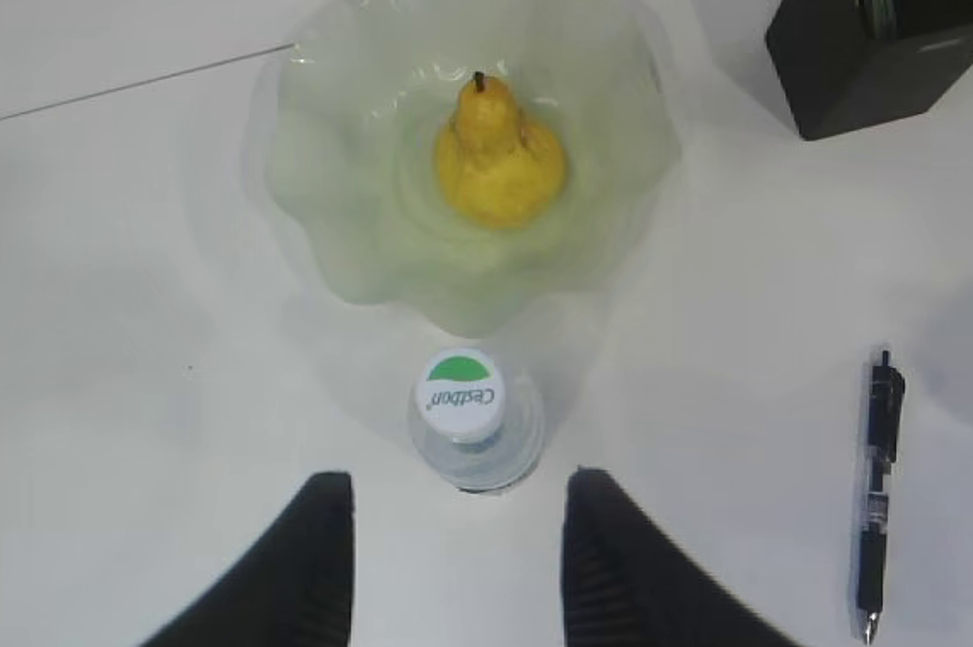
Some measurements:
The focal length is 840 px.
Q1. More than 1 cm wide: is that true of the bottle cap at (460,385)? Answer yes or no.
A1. yes

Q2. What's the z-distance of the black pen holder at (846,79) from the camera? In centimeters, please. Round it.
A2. Maybe 42 cm.

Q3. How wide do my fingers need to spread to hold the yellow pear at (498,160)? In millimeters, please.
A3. About 71 mm.

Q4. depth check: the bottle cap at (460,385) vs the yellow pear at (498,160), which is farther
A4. Farther: the yellow pear

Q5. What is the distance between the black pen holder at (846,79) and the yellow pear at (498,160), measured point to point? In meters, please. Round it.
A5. Roughly 0.18 m.

